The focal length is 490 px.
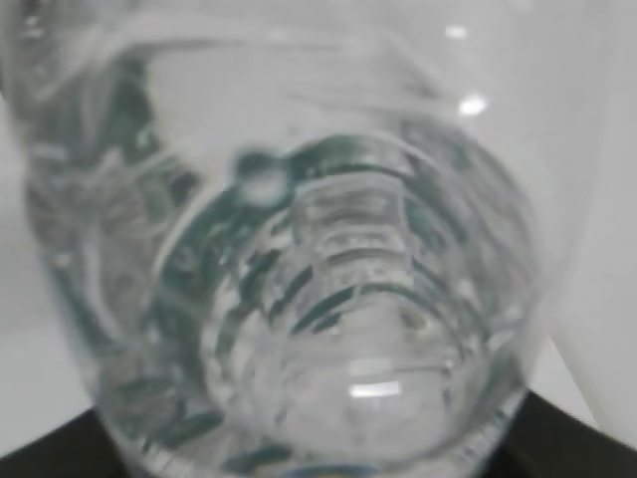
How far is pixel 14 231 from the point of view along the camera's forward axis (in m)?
0.298

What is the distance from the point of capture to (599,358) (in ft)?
1.542

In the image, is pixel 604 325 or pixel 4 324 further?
pixel 604 325

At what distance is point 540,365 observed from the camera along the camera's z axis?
48.1 centimetres

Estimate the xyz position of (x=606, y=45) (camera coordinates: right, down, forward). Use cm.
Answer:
(24.9, -15.3, 42.9)

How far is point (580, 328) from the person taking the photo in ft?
1.583

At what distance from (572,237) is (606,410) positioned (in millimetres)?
169

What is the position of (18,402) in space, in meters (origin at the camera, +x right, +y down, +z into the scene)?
(-0.158, 0.095, 0.256)

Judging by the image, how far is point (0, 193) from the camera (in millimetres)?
306

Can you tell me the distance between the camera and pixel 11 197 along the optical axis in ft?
1.008

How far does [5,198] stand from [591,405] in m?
0.529

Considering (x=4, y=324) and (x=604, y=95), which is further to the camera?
(x=604, y=95)

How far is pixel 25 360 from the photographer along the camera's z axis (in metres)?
0.268

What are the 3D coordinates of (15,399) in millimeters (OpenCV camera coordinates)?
(-159, 93, 256)

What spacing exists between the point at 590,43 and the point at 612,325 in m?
0.256

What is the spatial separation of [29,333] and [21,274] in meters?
0.036

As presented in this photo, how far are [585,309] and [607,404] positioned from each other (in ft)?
0.299

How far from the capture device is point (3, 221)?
298 mm

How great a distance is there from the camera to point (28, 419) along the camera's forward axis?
255 mm
